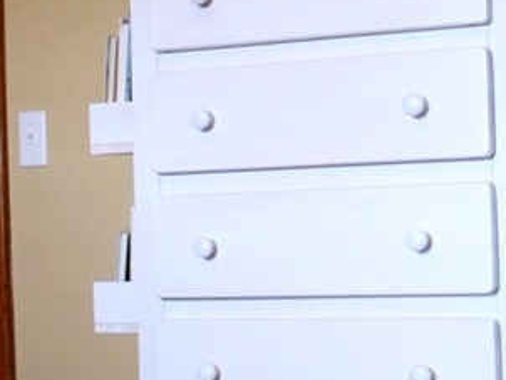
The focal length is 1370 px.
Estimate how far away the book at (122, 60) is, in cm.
220.9
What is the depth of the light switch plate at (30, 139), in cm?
277.3
